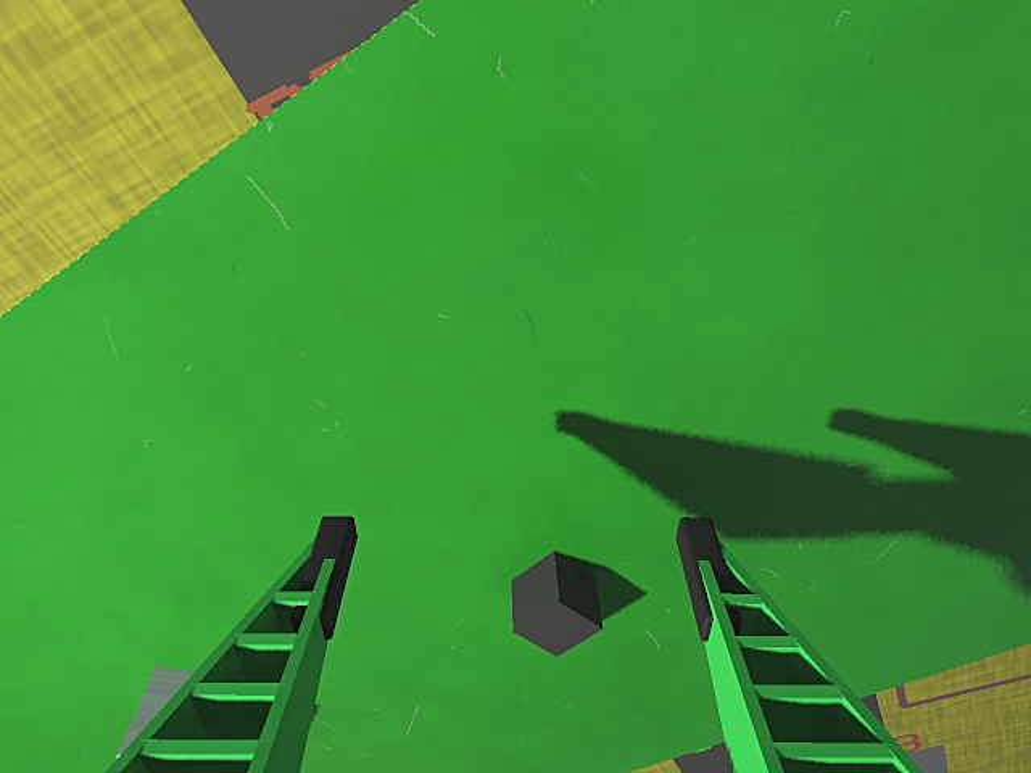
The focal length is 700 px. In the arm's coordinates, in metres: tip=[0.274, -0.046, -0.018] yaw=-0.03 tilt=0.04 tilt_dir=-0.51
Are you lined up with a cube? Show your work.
Cube: at (554, 604)
Where the gripper would land: (509, 362)
Gap right in the picture ≈ 0.013 m
Gap up in the picture ≈ -0.080 m
Picture right, in the arm's axes = (cos(yaw), sin(yaw)) = (cos(-0.03), sin(-0.03)) = (1.000, -0.030)
Picture up, in the arm's axes = (-sin(yaw), cos(yaw)) = (0.030, 1.000)
Move = gap right · picture right + gap up · picture up = 0.013 · (1.000, -0.030) + (-0.080) · (0.030, 1.000) = (0.011, -0.080) m
New position = tip + move = (0.274, -0.046) + (0.011, -0.080) = (0.285, -0.126) m
Distance to move = √(0.011² + (-0.080)²) = 0.081 m
Lined up (within 0.02 m)? 0.081 ≥ 0.02, so no
